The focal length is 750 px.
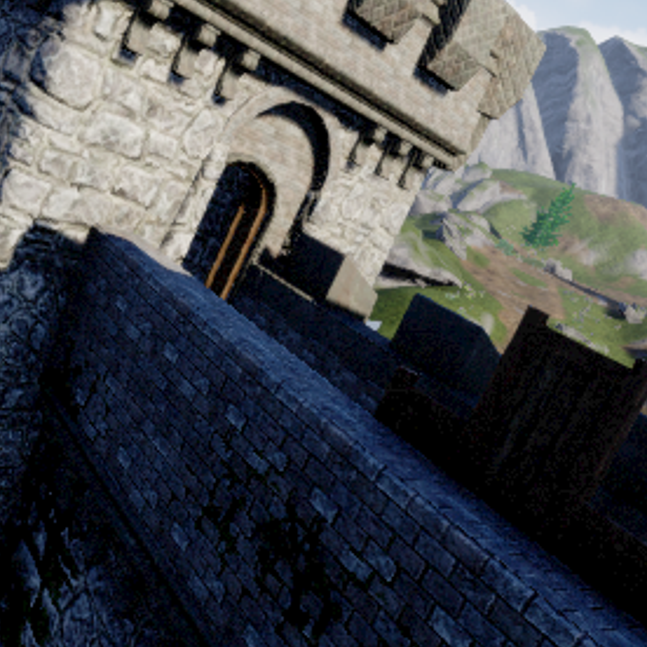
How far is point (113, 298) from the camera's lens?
403 inches

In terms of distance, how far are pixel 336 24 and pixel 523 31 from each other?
578cm

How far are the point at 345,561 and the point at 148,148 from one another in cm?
713

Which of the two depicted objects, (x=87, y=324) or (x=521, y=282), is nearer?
(x=87, y=324)

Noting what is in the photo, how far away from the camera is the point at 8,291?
10.3 metres

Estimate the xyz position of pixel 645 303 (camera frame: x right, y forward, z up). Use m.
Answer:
(31.93, 84.07, 2.59)

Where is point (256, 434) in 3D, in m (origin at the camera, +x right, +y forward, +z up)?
(-0.73, 7.80, -1.11)

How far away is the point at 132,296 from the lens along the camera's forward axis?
992cm

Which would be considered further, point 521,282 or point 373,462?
point 521,282

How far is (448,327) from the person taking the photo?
1171 cm

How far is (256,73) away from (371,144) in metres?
3.58

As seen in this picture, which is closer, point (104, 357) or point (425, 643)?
point (425, 643)

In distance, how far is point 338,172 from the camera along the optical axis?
1486cm

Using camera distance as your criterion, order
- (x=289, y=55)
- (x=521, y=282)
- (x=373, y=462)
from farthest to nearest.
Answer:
(x=521, y=282) > (x=289, y=55) > (x=373, y=462)

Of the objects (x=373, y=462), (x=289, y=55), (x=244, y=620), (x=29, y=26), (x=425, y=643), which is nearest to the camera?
(x=425, y=643)

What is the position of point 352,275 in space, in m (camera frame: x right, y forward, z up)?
(0.44, 13.65, 0.90)

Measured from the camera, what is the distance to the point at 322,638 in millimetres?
6796

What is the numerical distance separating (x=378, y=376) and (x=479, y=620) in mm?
6281

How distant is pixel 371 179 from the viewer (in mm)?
15899

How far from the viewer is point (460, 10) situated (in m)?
14.0

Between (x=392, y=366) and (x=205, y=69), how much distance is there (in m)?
5.46

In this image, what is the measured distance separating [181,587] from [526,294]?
67.1 metres

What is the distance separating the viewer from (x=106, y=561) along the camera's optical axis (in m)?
9.98
